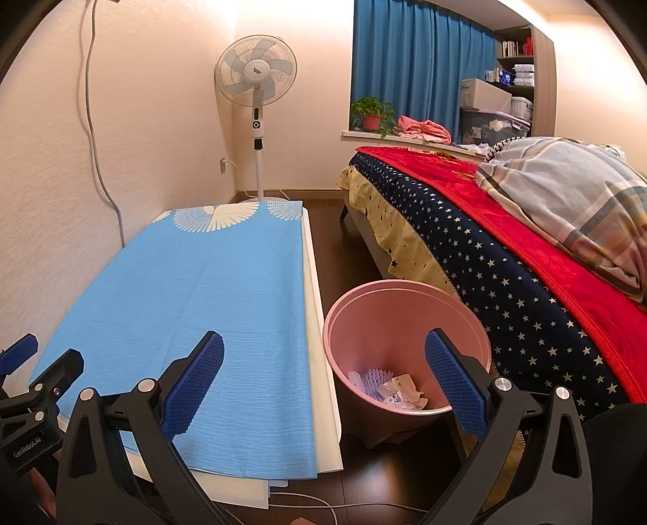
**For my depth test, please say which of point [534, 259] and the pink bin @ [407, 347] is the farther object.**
the pink bin @ [407, 347]

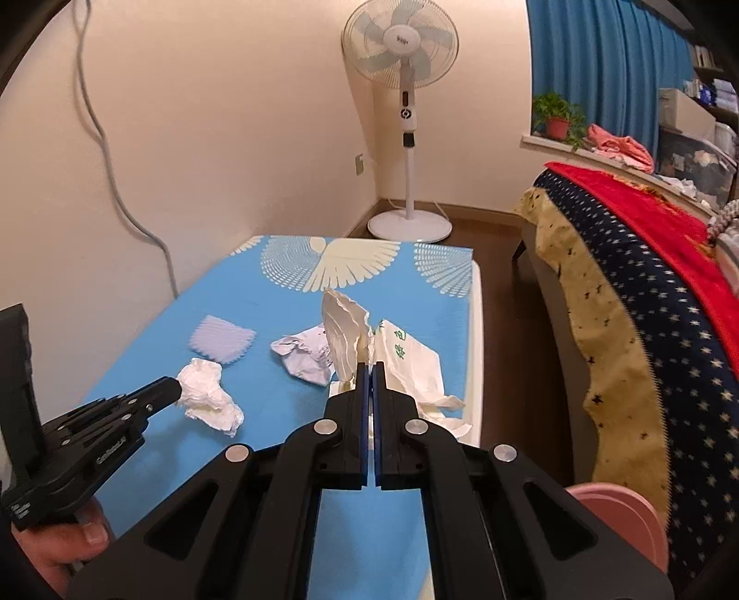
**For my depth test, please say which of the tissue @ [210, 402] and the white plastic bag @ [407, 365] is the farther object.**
the tissue

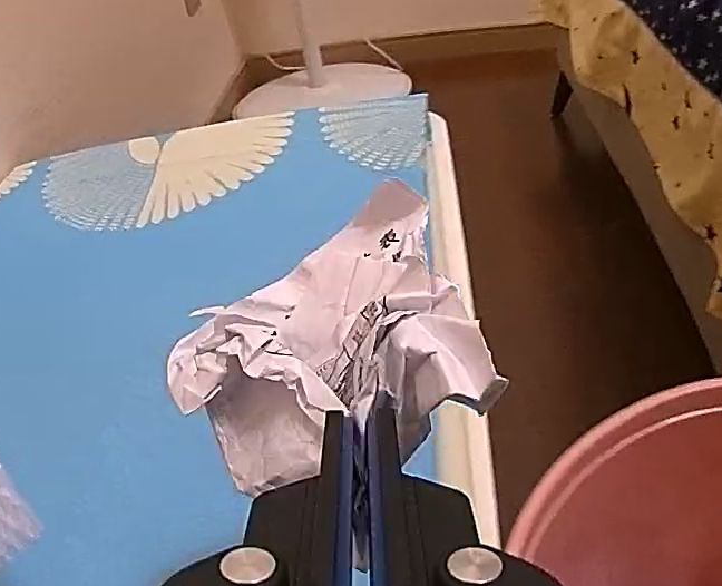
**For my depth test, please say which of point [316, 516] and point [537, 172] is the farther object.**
point [537, 172]

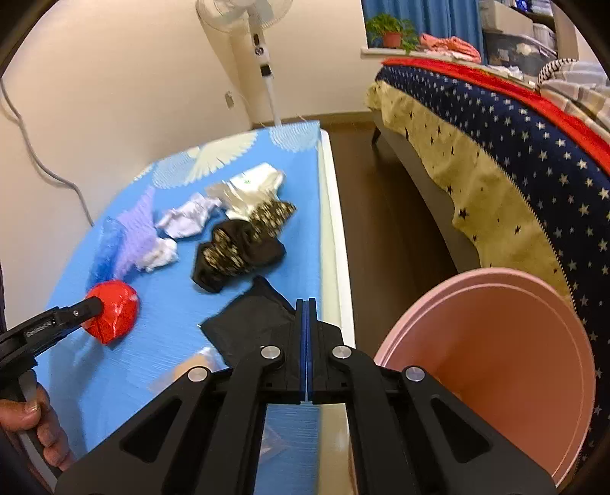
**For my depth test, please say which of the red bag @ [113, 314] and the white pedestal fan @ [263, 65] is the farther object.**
the white pedestal fan

